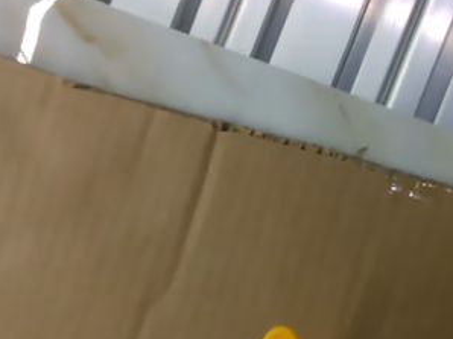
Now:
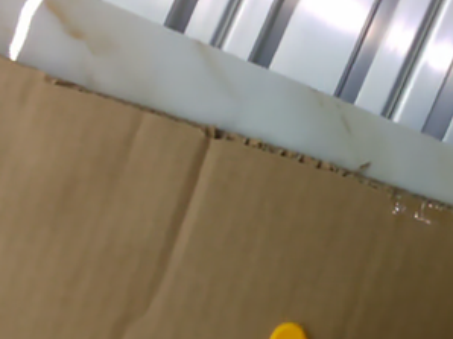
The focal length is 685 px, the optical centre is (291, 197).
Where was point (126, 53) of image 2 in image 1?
[136, 55]
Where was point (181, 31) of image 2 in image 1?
[188, 28]
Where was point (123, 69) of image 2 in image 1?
[134, 69]
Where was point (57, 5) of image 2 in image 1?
[69, 12]
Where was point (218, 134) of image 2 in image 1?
[224, 127]
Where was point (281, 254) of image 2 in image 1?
[288, 235]
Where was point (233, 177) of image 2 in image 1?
[240, 166]
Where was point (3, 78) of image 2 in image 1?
[24, 83]
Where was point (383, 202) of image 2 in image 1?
[380, 183]
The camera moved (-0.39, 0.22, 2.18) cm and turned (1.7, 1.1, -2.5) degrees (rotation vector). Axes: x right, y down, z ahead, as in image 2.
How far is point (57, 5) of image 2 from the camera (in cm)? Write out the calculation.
Same point in image 1: (69, 12)
Lens distortion: small
Without the rotation = (69, 12) rotated by (-1.7, -1.1, 2.5) degrees = (64, 23)
Disparity in y = 23 - 5 = 18 px
Pixels from centre = 23 - 197 = -174 px
Depth = (focal length * move down - pixels from centre * move ahead) / disparity = (685 * 0.22 - (-174) * 2.18) / 18 = (150.7 - (-379.32)) / 18 = 530.02 / 18 = 29.4 cm
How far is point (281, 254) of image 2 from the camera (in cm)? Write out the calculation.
Same point in image 1: (288, 235)
Lens distortion: small
Without the rotation = (288, 235) rotated by (-1.7, -1.1, 2.5) degrees = (273, 255)
Disparity in x = 273 - 281 = -8 px, too small to triangulate
Depth by eye ≈ 27.9 cm
